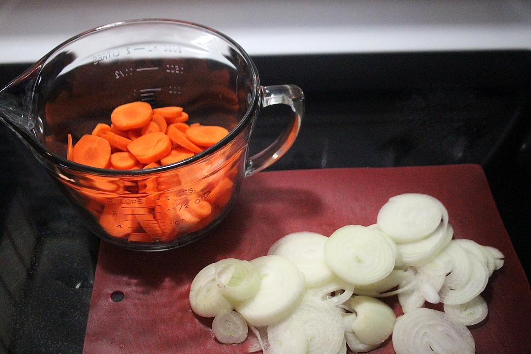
Query: Set the gripper width for the sliced onion at pixel (359, 255): how wide is it?
Options: 62 mm | 124 mm
Result: 62 mm
Query: How far does the camera sit from the sliced carrot at pixel (151, 147)?
Options: 1084 mm | 682 mm
Result: 682 mm
Query: Compute the depth of the measuring cup handle at pixel (287, 133) in camera coordinates.
Options: 484 mm | 336 mm | 1005 mm | 697 mm
Result: 697 mm
Query: distance from camera to the sliced onion at pixel (359, 255)?
Options: 1100 mm | 657 mm | 1843 mm
Result: 657 mm
